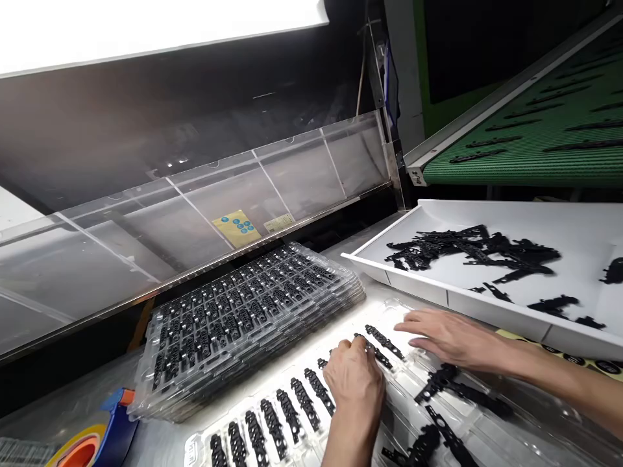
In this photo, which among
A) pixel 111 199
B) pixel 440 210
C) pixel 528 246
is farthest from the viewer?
pixel 440 210

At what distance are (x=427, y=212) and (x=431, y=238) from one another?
0.14m

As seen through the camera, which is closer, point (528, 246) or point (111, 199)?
point (111, 199)

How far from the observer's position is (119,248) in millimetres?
471

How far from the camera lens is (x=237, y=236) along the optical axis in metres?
0.59

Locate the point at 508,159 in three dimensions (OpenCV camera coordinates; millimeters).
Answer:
(364, -182, 393)

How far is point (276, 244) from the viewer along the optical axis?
3.162 feet

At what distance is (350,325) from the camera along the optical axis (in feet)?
1.45

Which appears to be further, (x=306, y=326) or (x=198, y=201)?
(x=198, y=201)

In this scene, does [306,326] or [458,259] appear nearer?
[306,326]

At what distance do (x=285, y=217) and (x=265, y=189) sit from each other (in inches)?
4.99

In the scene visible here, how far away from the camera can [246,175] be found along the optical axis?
1.748 feet

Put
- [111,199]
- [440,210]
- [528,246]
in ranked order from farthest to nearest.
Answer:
[440,210]
[528,246]
[111,199]

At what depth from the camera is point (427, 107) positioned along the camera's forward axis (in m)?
0.75

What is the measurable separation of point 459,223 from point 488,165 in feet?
0.90

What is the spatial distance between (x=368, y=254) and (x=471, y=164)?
349 millimetres

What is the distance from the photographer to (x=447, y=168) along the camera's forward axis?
1.578 feet

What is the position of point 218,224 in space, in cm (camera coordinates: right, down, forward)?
(-25.7, -3.3, 55.1)

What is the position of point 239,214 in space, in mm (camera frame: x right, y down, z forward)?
(-205, -70, 569)

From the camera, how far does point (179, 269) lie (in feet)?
1.83

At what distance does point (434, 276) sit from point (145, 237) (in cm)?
71.0

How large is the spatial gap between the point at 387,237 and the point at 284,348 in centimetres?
47.2

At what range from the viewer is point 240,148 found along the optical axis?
58.0cm
